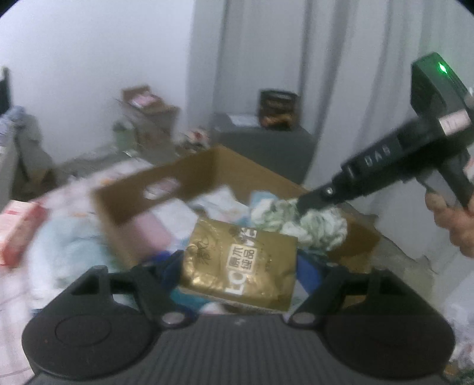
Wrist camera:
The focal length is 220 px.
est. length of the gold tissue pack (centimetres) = 7
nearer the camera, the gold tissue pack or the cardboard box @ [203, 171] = gold tissue pack
